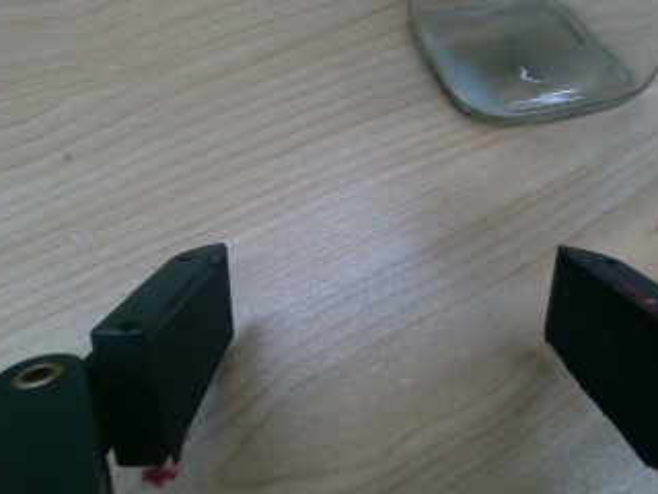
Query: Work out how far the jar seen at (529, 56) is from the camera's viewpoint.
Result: About 158mm.
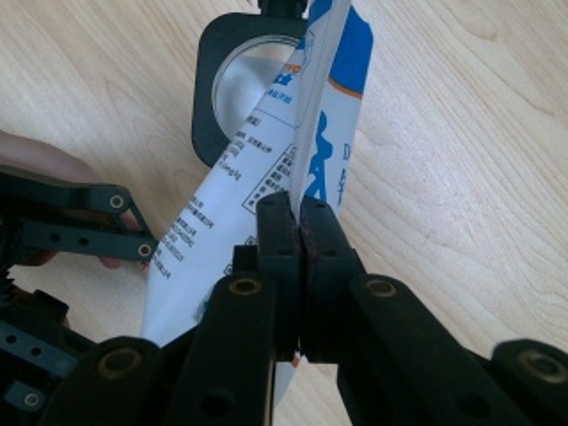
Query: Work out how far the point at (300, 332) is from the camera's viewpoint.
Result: About 86mm.
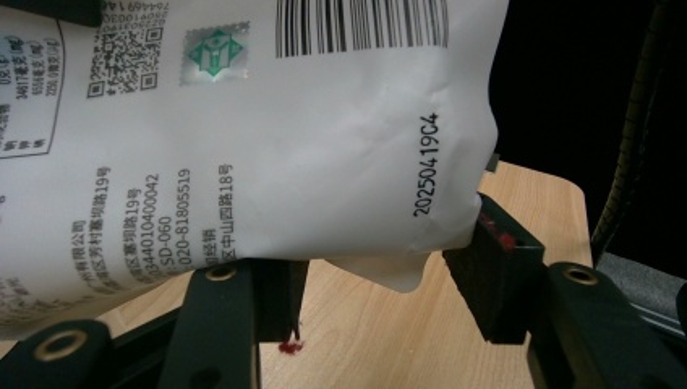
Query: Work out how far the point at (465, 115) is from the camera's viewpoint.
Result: About 62mm.
